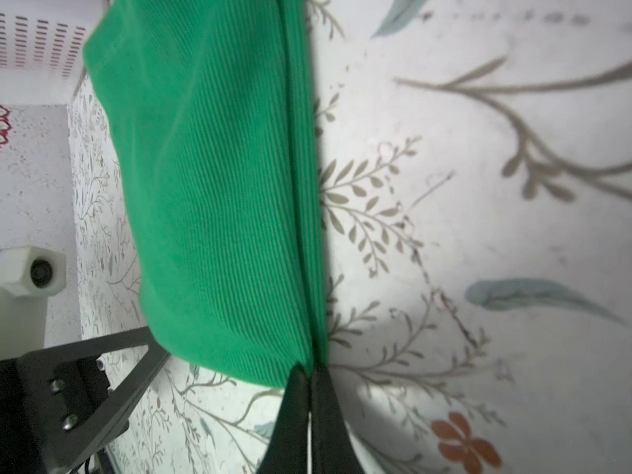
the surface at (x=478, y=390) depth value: 7 cm
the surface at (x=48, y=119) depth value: 52 cm
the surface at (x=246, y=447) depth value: 14 cm
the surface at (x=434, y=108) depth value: 7 cm
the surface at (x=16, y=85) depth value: 33 cm
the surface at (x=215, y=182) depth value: 11 cm
